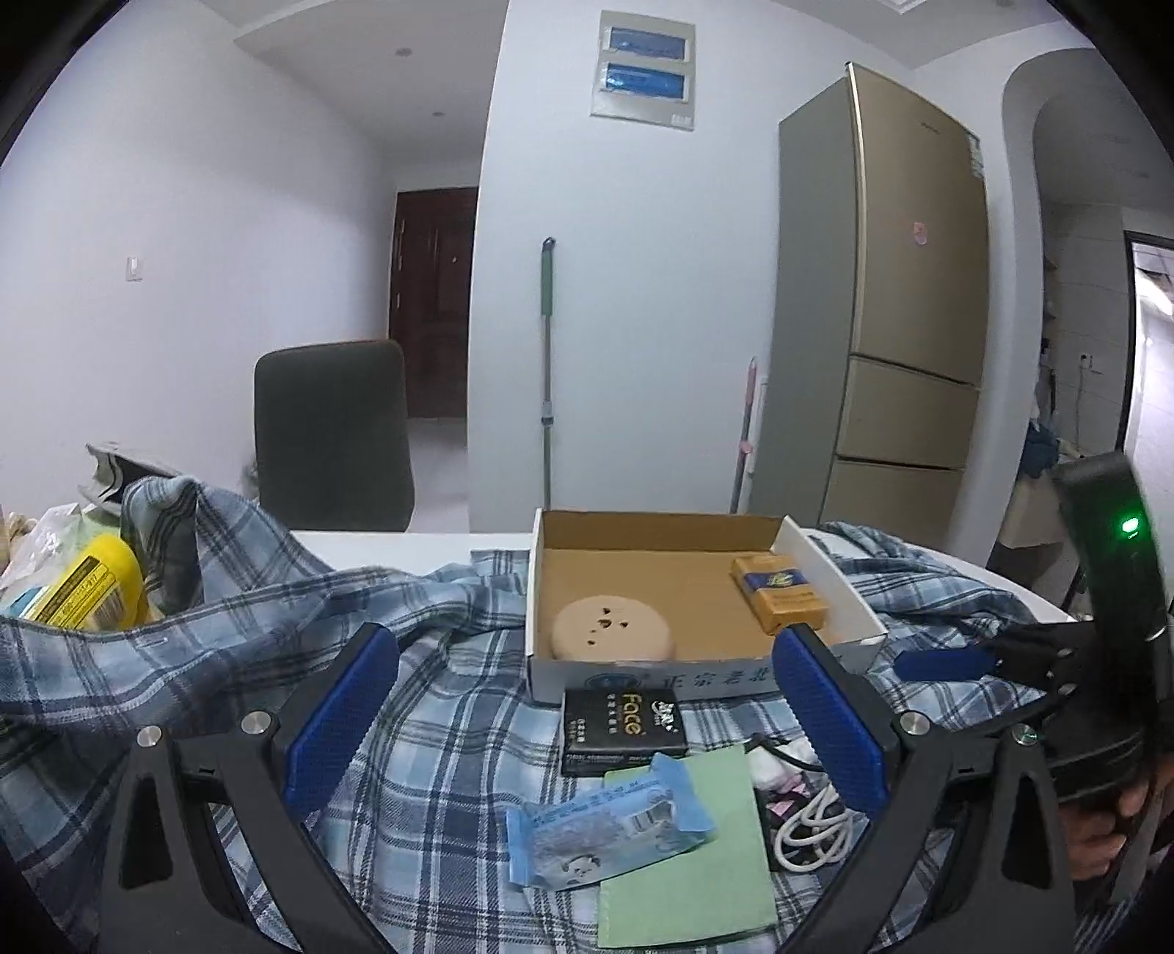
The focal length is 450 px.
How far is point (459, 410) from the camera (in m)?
3.874
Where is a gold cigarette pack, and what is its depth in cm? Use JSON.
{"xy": [777, 591], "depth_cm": 33.4}
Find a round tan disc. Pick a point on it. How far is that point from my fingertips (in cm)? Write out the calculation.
Where the fingertips would meet: at (585, 612), depth ≈ 13.1 cm
Round tan disc: at (608, 627), depth ≈ 29.5 cm
Forward = object depth - fingertip depth = 29.5 - 13.1 = 16.4 cm
Right of the fingertips ≈ 1.5 cm
Down from the fingertips ≈ 5.4 cm
Total distance = √(forward² + right² + down²) = √(16.4² + 1.5² + 5.4²) = 17.3 cm
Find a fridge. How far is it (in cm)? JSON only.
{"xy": [902, 315], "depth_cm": 83.0}
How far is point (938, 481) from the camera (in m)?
1.003
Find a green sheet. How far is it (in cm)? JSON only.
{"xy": [690, 851], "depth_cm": 14.0}
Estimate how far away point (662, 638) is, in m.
0.286
